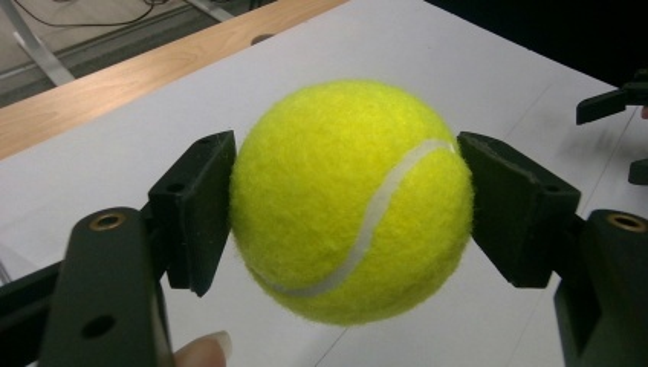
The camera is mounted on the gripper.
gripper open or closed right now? Closed around an object
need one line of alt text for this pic A tennis ball held between two black gripper fingers above a white surface.
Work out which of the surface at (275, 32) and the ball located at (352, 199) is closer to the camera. ball located at (352, 199)
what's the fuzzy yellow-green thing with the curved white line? It's a tennis ball.
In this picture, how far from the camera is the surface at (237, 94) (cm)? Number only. 35.8
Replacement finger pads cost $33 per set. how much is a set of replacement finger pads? A set of replacement finger pads costs $33.
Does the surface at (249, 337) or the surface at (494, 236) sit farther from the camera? surface at (249, 337)
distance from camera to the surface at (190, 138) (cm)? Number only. 31.2
